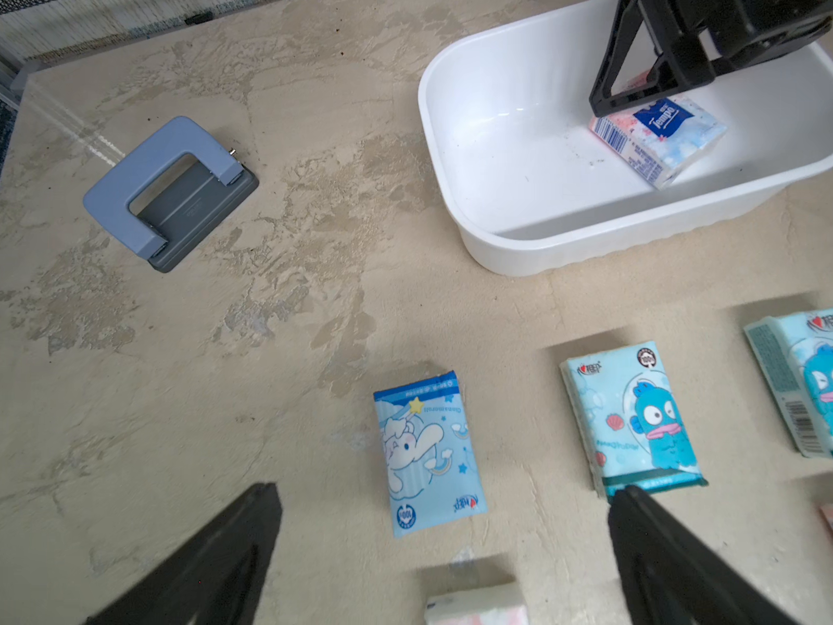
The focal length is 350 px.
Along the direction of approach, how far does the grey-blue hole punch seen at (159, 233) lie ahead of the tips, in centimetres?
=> About 21cm along the axis.
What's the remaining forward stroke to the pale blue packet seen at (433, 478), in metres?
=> Around 0.06m to go.
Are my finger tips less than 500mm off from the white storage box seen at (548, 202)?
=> yes
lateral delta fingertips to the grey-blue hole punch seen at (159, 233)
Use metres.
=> Just about 0.23m left.
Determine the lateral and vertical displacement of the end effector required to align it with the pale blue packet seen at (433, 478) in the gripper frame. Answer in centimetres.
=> Go 1cm left and 7cm down.
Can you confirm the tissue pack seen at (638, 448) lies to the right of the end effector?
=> yes
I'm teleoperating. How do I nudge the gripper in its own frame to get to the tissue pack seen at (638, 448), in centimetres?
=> It's 10cm right, 6cm down and 7cm forward.
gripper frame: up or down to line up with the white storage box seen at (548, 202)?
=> Shift up.
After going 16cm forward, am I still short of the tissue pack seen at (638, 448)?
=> no
